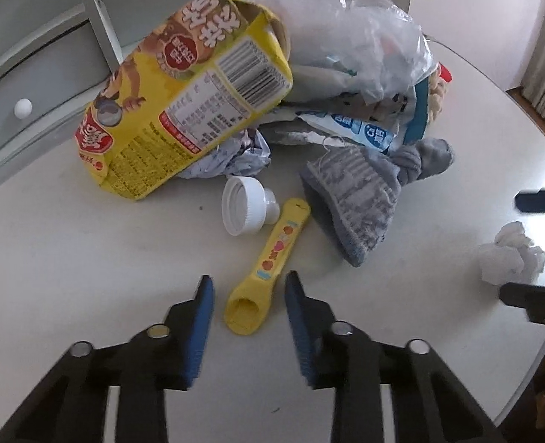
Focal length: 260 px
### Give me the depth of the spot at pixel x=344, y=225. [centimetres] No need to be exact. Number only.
12

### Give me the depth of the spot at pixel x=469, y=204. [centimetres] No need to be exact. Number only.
16

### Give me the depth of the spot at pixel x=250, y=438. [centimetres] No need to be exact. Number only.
9

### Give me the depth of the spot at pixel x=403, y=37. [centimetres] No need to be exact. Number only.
10

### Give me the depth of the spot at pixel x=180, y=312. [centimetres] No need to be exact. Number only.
9

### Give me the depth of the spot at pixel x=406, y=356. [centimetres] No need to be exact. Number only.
7

